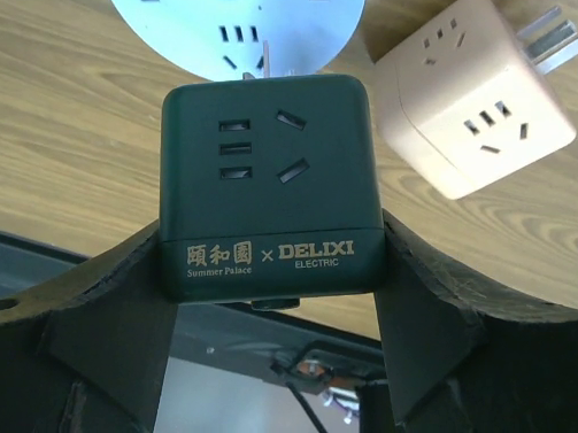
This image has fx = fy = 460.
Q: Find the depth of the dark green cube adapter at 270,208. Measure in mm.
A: roughly 110 mm
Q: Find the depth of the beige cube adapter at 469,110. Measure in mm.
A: roughly 165 mm
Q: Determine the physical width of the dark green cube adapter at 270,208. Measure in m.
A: roughly 0.054 m
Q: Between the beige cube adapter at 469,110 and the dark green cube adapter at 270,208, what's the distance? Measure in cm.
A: roughly 9.4 cm
